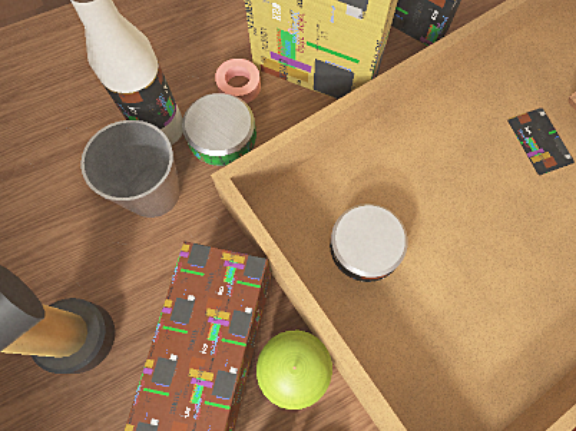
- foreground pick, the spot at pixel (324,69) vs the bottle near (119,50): the bottle near (119,50)
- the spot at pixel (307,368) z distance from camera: 0.42 metres
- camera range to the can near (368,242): 0.49 metres
